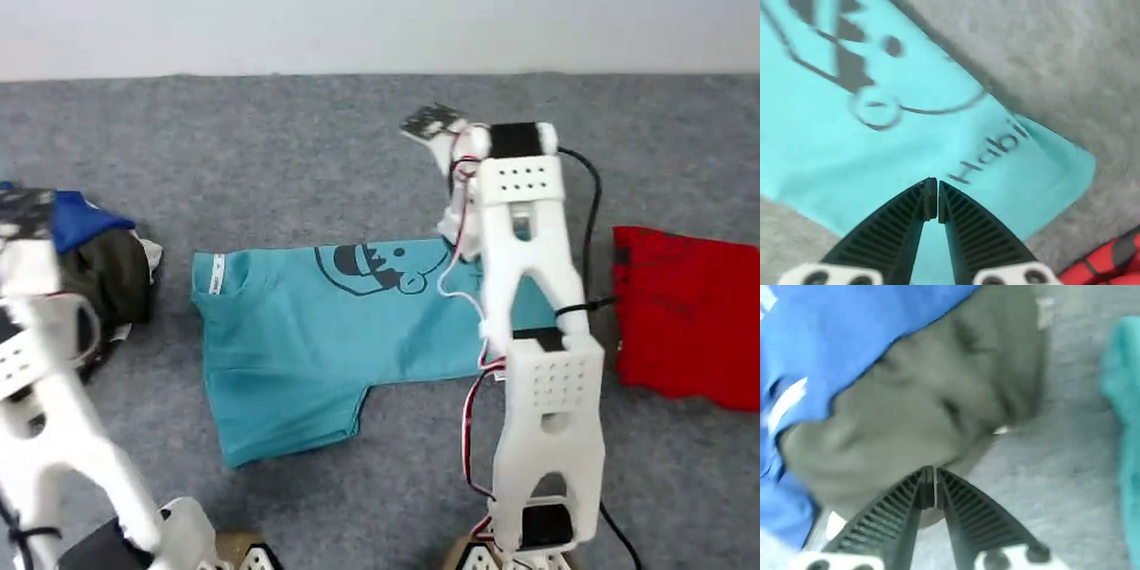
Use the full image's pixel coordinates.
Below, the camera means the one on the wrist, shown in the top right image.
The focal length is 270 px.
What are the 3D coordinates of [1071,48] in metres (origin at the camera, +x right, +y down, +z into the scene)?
(0.077, -0.057, 0.168)

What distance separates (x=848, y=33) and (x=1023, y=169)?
14.4 cm

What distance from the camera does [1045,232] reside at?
0.213 meters

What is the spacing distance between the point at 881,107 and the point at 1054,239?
16.8cm

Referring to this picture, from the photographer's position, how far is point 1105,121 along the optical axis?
7.27 inches

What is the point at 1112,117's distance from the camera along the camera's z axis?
0.183m

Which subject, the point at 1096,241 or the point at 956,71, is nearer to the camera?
the point at 956,71

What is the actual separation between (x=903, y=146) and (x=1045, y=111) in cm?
9.9

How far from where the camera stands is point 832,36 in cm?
15.7

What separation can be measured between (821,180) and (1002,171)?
0.128 m

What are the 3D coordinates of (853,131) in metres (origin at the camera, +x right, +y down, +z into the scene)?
(-0.063, -0.006, 0.178)

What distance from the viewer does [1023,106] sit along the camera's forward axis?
7.10 inches

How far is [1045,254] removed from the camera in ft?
0.728

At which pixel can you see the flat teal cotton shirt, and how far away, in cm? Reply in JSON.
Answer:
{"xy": [849, 148], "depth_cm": 18.2}

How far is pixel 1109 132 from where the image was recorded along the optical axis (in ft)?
0.613

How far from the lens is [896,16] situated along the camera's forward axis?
15.5 cm

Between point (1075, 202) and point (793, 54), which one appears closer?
point (793, 54)
